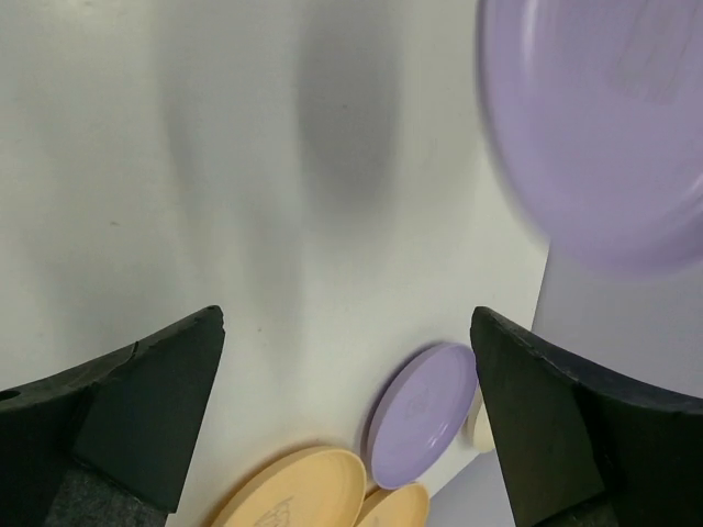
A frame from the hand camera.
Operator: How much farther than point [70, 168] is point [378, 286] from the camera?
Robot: 194 mm
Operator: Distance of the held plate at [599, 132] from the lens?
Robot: 175 mm
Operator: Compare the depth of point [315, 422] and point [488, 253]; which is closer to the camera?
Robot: point [315, 422]
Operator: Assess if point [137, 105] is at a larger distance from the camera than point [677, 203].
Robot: yes
